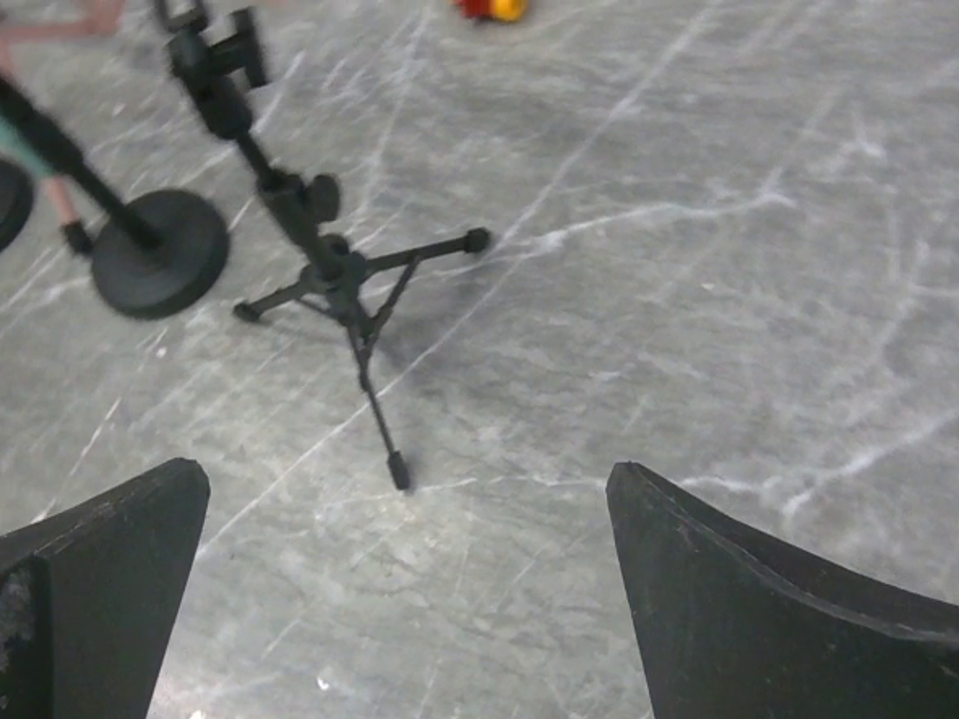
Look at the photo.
the tripod at (299, 202) separation from fingertips (cm): 20.5
